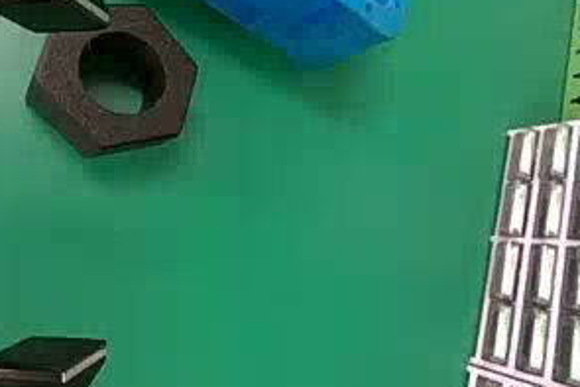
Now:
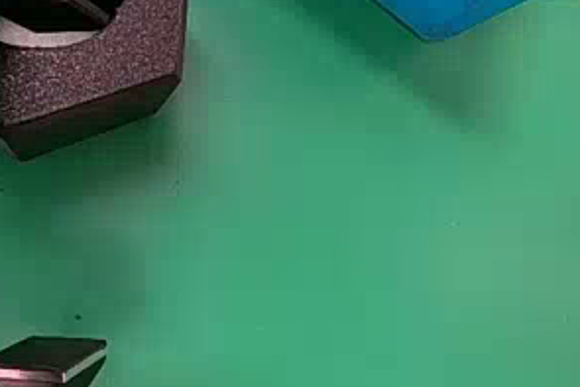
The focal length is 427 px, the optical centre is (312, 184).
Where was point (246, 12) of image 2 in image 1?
[198, 61]
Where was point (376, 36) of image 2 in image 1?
[278, 67]
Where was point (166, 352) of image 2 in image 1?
[166, 254]
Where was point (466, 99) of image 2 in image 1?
[339, 102]
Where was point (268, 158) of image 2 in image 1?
[216, 146]
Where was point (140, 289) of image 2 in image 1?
[150, 221]
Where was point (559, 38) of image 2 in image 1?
[406, 56]
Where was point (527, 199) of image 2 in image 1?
[383, 164]
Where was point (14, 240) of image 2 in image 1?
[85, 197]
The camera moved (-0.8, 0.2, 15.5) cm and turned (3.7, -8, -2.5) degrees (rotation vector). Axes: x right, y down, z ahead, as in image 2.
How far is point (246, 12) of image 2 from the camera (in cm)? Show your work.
Match in image 1: (198, 61)
Lens distortion: small
Corrected for the turn = (198, 61) rotated by (-3.7, 8, 2.5) degrees = (266, 90)
Shift in y = 90 - 12 = 78 px
Pixels from centre = 90 - 184 = -94 px
Depth = (focal length * move down - pixels from centre * move ahead) / shift = (427 * 0.2 - (-94) * 15.5) / 78 = (85.4 - (-1457)) / 78 = 1542.4 / 78 = 19.8 cm
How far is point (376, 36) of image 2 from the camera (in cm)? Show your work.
Match in image 1: (278, 67)
Lens distortion: small
Corrected for the turn = (278, 67) rotated by (-3.7, 8, 2.5) degrees = (342, 96)
Shift in y = 96 - 36 = 60 px
Pixels from centre = 96 - 184 = -88 px
Depth = (focal length * move down - pixels from centre * move ahead) / shift = (427 * 0.2 - (-88) * 15.5) / 60 = (85.4 - (-1364)) / 60 = 1449.4 / 60 = 24.2 cm
